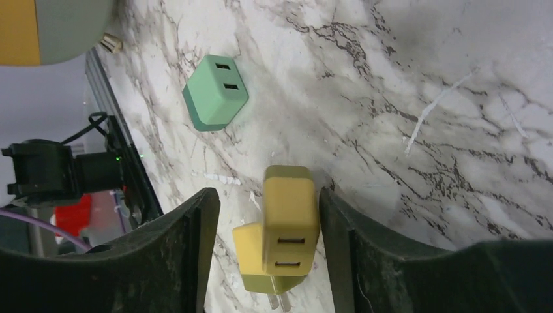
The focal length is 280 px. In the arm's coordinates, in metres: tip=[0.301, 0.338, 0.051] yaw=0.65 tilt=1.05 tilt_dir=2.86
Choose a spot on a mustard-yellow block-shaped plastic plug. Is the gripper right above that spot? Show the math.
Mustard-yellow block-shaped plastic plug: at (291, 212)
Where the gripper would land: (313, 184)
Offset right in the picture ≈ 0.017 m, after correcting for the viewing angle (in raw pixels, the point is left of the landing spot)
Offset up in the picture ≈ -0.006 m
Picture right, in the arm's axes = (cos(yaw), sin(yaw)) = (cos(0.65), sin(0.65)) = (0.796, 0.605)
Picture up, in the arm's axes = (-sin(yaw), cos(yaw)) = (-0.605, 0.796)
Move = offset right × picture right + offset up × picture up = 0.017 × (0.796, 0.605) + (-0.006) × (-0.605, 0.796) = (0.017, 0.006) m
Target = tip + move = (0.301, 0.338) + (0.017, 0.006) = (0.318, 0.344) m
Length of the move = √(0.017² + 0.006²) = 0.018 m
Lined up (within 0.02 m)? 0.018 < 0.02, so yes
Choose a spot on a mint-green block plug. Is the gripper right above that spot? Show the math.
Mint-green block plug: at (214, 92)
Where the gripper would land: (313, 184)
Offset right in the picture ≈ -0.066 m
Offset up in the picture ≈ 0.059 m
Picture right, in the arm's axes = (cos(yaw), sin(yaw)) = (cos(0.65), sin(0.65)) = (0.796, 0.605)
Picture up, in the arm's axes = (-sin(yaw), cos(yaw)) = (-0.605, 0.796)
Move = offset right × picture right + offset up × picture up = -0.066 × (0.796, 0.605) + 0.059 × (-0.605, 0.796) = (-0.088, 0.007) m
Target = tip + move = (0.301, 0.338) + (-0.088, 0.007) = (0.213, 0.345) m
Length of the move = √((-0.088)² + 0.007²) = 0.088 m
Lined up (within 0.02 m)? 0.088 ≥ 0.02, so no
